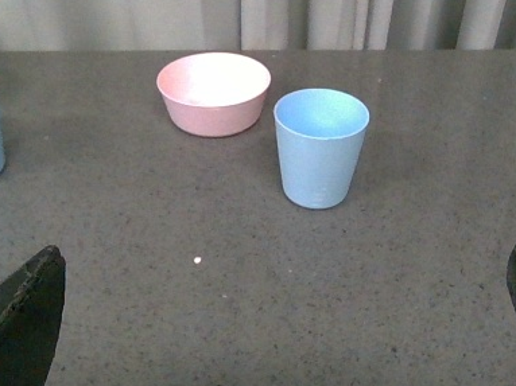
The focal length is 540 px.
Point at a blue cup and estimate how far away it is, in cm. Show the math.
Pixel: (322, 124)
Opposite edges: (321, 89), (321, 207)
Span in the image = 207 - 89 = 118 px
Actual span ~ 10.3 cm
Distance from the camera = focal length * actual span / span in the image = 540 * 10.3 / 118 = 47.1 cm
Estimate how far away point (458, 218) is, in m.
0.456
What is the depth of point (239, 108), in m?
0.540
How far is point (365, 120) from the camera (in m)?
0.433
